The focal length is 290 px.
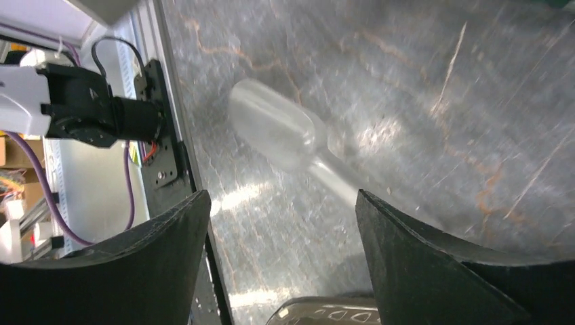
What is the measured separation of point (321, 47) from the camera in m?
0.29

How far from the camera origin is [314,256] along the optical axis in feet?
0.96

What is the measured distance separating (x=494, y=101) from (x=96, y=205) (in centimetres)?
66.8

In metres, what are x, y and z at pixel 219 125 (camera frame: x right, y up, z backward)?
(-0.087, 0.049, -0.378)

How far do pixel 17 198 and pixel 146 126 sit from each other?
3.03 meters

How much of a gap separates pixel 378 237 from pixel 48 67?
0.40 meters

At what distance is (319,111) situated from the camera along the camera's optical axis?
11.45 inches

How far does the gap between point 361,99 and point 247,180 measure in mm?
162

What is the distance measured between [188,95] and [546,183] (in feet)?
1.31

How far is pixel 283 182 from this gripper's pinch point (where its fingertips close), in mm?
166

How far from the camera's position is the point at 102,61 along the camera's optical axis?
582mm

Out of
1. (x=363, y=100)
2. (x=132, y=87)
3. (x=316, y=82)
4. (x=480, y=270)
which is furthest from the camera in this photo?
(x=132, y=87)

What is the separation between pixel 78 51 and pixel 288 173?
25.26 inches

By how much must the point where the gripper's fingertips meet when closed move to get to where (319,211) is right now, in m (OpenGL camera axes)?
(0.035, -0.030, -0.140)

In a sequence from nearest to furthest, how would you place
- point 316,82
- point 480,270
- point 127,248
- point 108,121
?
point 480,270 → point 127,248 → point 316,82 → point 108,121

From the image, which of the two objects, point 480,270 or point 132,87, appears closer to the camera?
point 480,270

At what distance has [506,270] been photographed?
49 millimetres

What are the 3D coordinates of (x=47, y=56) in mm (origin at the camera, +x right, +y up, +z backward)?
(-531, 238, -644)

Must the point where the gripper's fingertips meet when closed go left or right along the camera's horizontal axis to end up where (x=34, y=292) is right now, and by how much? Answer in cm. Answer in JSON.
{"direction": "left", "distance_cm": 4.0}

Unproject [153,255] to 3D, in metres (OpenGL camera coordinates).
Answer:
(-0.040, -0.028, -0.087)

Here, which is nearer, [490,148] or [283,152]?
[490,148]

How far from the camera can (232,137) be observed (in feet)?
1.19

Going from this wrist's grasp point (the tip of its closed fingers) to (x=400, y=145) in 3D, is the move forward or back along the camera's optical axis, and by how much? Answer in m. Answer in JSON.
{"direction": "forward", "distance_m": 0.095}

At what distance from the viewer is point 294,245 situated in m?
0.31

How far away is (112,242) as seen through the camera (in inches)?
3.36

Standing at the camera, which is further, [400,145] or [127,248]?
[400,145]

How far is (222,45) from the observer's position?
37.6 centimetres
